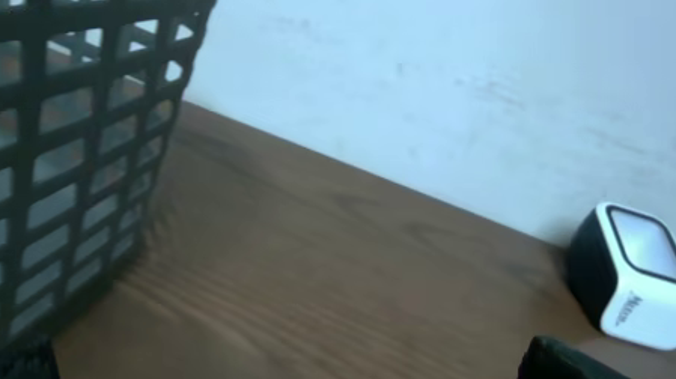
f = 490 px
How far away from the viewer does the spot at (176, 203) sit? Answer in a sentence. The depth is 43.1 centimetres.
So how far away from us is the spot at (42, 23) in this picture? Answer in a sentence. It's roughly 13.9 centimetres from the lens.
What's the range from the camera to the spot at (306, 53)? Answer in a sentence. It's 58.9 centimetres away.
In this image, is the spot at (134, 251) over 70 centimetres away from the camera? no
The spot at (381, 260) is how far from the camera? Answer in a sentence. The spot at (381, 260) sits about 46.7 centimetres away.
What is the distance between the camera and the spot at (547, 291)? Answer in a sentence. It's roughly 52.5 centimetres from the lens.
Estimate the distance between the camera and the spot at (291, 151). Tell me briefly. About 61.0 centimetres from the camera.
